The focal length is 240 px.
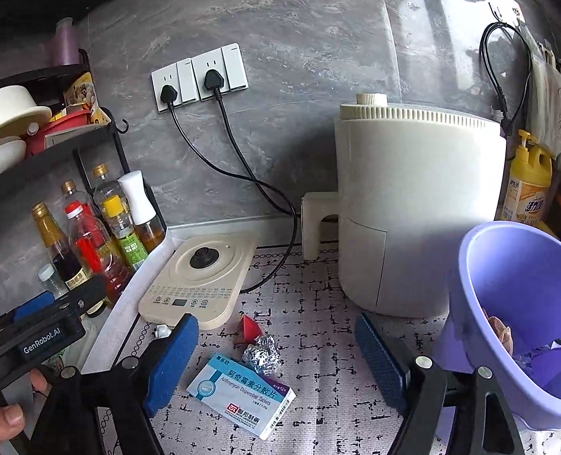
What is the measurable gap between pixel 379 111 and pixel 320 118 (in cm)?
21.7

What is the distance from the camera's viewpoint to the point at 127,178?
1.252 ft

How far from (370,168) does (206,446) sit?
32.9cm

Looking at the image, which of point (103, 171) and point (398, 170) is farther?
point (103, 171)

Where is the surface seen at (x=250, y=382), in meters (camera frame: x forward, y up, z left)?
(0.215, -0.164, 0.032)

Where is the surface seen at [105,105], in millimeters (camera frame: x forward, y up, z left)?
(368, 280, 377)

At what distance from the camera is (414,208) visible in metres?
0.199

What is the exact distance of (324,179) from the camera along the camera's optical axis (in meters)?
0.431

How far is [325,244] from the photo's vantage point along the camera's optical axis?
455mm

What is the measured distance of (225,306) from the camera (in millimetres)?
313

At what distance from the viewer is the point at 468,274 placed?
0.117 metres

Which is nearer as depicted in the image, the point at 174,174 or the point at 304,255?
the point at 304,255

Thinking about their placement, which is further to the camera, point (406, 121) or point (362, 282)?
point (362, 282)

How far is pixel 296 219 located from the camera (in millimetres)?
449

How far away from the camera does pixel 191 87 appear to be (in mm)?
350

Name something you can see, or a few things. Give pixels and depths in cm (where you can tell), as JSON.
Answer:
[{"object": "crumpled silver foil ball", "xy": [262, 355], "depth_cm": 22.8}, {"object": "small red wrapper", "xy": [246, 327], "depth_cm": 27.7}, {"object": "cream air fryer", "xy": [419, 209], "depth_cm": 19.7}, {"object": "blue-and-white cardboard medicine box", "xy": [242, 396], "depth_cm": 20.1}, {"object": "lilac plastic bucket", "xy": [485, 294]}, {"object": "patterned grey mat", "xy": [333, 431], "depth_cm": 17.0}]

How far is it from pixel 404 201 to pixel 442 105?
304 mm

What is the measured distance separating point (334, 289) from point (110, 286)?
391mm
